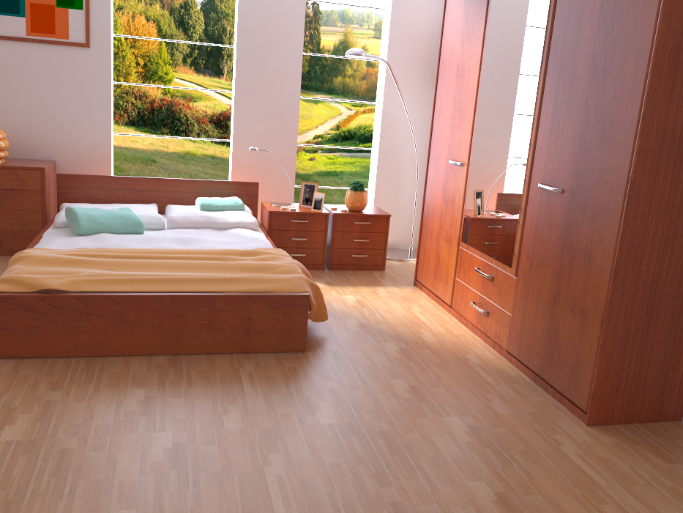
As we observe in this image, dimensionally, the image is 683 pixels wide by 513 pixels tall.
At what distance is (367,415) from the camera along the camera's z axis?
8.55 feet

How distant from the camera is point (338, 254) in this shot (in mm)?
4746

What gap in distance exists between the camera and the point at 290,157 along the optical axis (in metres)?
5.18

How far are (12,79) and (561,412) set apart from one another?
416 cm

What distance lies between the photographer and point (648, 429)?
8.83ft

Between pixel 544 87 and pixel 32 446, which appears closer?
pixel 32 446

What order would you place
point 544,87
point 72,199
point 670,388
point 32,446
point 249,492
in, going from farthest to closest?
point 72,199 → point 544,87 → point 670,388 → point 32,446 → point 249,492

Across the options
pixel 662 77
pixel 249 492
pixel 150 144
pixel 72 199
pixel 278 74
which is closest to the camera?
pixel 249 492

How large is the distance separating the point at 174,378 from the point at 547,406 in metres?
1.62

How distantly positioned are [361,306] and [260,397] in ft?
4.57

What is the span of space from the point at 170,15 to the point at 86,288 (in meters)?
4.56

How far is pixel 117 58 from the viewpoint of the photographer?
654cm

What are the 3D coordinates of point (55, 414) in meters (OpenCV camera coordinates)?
(-1.07, 0.59, 2.42)

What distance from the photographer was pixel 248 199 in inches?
194

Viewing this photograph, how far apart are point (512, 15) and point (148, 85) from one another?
9.19ft

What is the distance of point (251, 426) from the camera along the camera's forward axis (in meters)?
2.45

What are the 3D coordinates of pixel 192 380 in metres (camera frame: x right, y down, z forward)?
(-0.64, 0.53, 2.79)

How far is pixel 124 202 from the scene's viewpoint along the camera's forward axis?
470 cm

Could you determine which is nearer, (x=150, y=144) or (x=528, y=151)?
(x=528, y=151)

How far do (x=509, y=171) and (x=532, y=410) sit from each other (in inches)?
47.5

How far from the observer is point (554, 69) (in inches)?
115

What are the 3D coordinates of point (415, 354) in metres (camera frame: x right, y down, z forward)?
(0.37, 0.49, 3.29)
